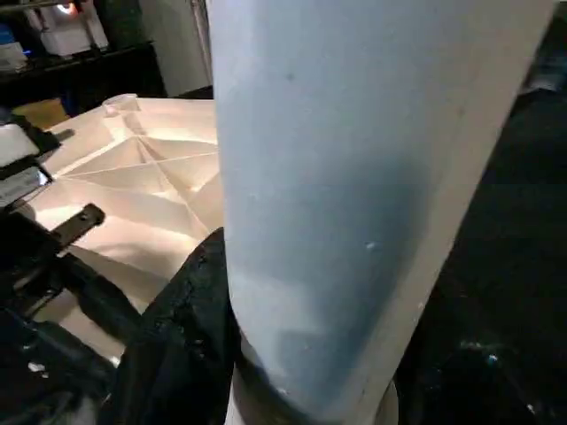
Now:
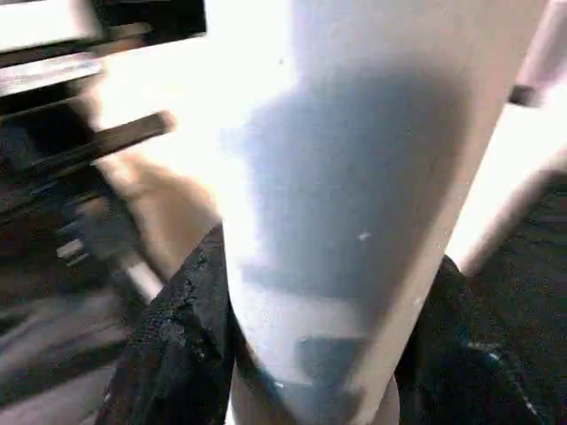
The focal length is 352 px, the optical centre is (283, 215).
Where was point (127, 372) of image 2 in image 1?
on the gripper
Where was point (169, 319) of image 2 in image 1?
on the gripper
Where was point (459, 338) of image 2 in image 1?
on the gripper
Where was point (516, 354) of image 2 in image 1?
on the gripper
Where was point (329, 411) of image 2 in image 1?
out of view
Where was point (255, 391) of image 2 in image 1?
on the gripper
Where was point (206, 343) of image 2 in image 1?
on the gripper
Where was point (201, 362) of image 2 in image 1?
on the gripper
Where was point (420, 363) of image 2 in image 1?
on the gripper
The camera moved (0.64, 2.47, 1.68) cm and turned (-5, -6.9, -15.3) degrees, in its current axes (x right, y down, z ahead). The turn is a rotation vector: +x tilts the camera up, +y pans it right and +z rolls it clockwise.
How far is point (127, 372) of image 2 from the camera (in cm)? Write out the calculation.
Match in image 1: it moves with the camera, so can't triangulate
Estimated depth ≈ 6.0 cm
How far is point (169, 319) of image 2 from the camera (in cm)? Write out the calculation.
Match in image 1: it moves with the camera, so can't triangulate
Estimated depth ≈ 6.5 cm
